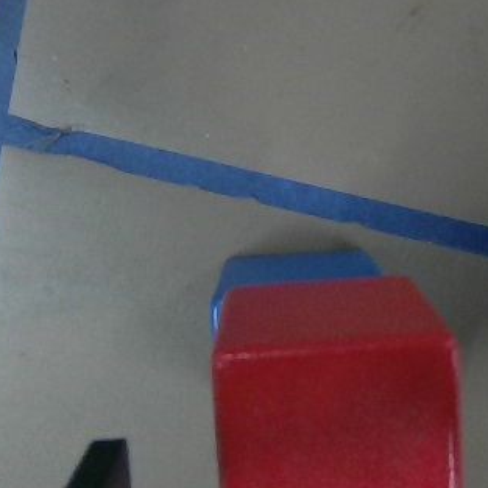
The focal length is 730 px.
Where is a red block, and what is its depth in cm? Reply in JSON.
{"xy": [337, 421], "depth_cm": 14.3}
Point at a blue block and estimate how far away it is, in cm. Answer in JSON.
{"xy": [323, 265], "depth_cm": 22.1}
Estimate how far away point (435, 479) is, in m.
0.145
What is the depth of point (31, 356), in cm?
24.1
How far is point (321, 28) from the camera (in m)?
0.229
